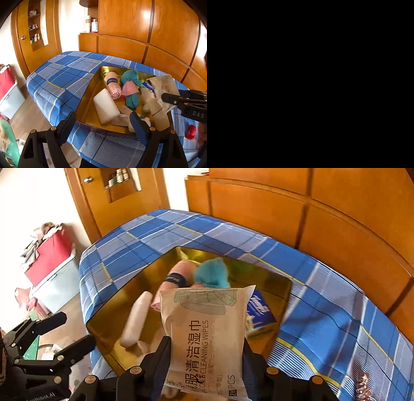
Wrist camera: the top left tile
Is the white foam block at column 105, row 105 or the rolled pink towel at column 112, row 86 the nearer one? The white foam block.
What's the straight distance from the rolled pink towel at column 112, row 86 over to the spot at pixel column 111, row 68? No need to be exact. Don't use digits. Thirteen centimetres.
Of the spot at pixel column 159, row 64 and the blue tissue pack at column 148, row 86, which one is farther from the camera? The spot at pixel column 159, row 64.
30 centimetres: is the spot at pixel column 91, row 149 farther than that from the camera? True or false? False.
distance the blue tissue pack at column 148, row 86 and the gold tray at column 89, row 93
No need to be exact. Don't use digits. Twenty-three centimetres.
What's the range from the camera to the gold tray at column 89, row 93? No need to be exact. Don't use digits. Twenty-six centimetres.
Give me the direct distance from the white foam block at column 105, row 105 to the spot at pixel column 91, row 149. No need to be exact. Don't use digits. Thirteen centimetres.
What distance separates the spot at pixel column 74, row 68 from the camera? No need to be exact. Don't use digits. Forty-two centimetres.
